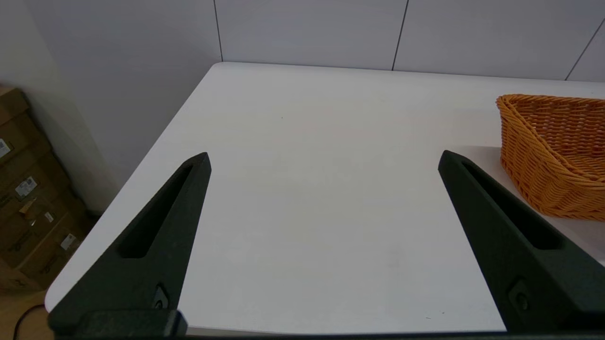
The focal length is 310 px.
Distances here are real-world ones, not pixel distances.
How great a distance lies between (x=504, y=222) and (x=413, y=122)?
0.499m

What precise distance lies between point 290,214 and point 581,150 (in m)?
0.474

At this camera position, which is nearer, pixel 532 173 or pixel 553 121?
pixel 532 173

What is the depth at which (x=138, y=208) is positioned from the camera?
0.364 meters

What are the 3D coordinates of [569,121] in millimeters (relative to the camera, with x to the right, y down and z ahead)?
(400, -81, 460)

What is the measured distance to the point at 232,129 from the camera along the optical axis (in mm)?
503

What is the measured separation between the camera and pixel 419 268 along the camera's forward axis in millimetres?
324

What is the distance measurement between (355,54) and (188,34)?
0.377m

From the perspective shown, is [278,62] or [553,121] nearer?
[553,121]

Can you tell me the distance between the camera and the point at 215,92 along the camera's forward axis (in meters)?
0.597

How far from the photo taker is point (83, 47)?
2.284 feet

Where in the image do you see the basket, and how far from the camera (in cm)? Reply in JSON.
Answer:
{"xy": [548, 156], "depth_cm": 34.4}

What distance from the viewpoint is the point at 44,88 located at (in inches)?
31.51

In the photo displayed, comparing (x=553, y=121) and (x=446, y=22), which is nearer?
(x=553, y=121)

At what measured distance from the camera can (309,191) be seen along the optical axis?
1.323 feet

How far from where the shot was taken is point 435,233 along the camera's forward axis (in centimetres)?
36.1

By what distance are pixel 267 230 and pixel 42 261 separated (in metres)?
1.035

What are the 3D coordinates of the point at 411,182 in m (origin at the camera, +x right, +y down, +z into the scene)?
(0.147, 0.011, 0.427)
